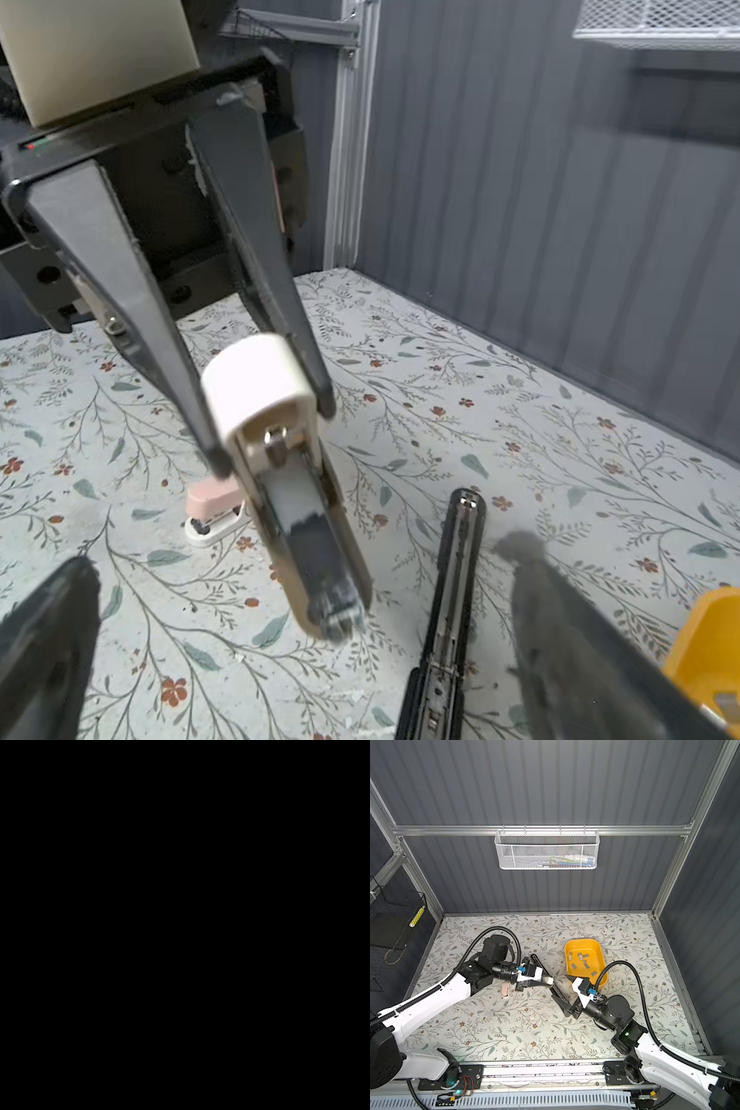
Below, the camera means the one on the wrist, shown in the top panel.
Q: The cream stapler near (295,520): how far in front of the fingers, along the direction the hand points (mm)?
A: 12 millimeters
